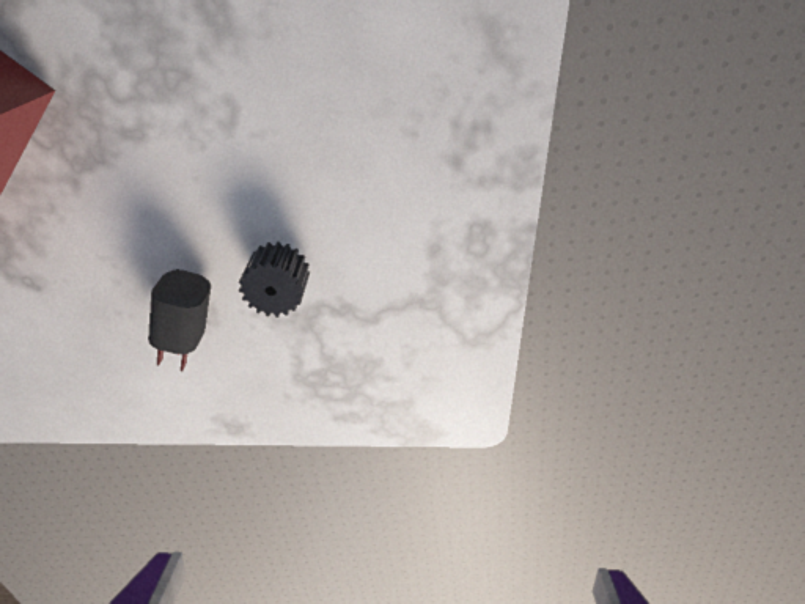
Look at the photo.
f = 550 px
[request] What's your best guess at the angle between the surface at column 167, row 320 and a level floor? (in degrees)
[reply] 1
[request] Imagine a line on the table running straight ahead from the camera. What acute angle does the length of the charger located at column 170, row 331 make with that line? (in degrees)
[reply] 16
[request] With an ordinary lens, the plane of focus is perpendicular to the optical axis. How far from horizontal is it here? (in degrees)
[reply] 34
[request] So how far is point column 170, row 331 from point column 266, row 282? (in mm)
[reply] 57
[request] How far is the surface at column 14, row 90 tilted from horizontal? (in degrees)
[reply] 90
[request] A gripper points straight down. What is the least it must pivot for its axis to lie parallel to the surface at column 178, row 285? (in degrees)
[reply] 0
